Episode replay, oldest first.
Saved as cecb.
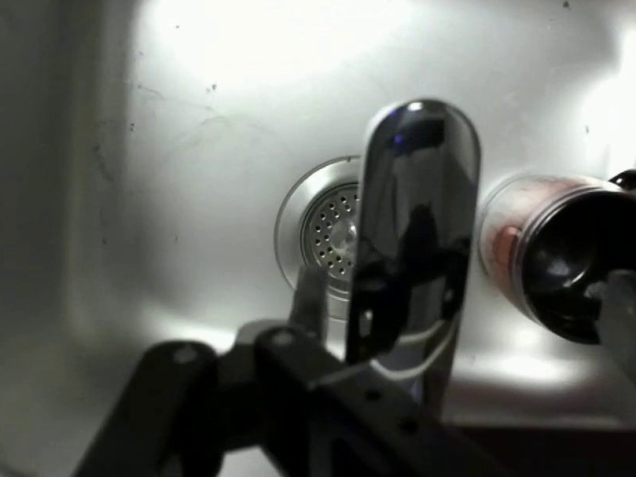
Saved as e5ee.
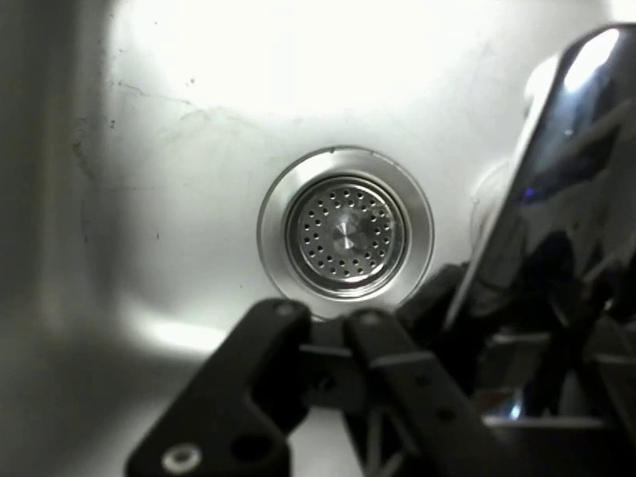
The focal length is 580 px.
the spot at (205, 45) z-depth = 38.4 cm
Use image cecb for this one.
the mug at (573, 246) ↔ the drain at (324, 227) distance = 16.4 cm
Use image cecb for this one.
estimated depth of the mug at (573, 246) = 34.5 cm
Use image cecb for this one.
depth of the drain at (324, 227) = 40.9 cm
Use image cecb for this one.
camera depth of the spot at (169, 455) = 8.8 cm
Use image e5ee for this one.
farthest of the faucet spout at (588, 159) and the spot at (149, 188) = the spot at (149, 188)
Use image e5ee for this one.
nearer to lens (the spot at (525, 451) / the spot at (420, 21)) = the spot at (525, 451)
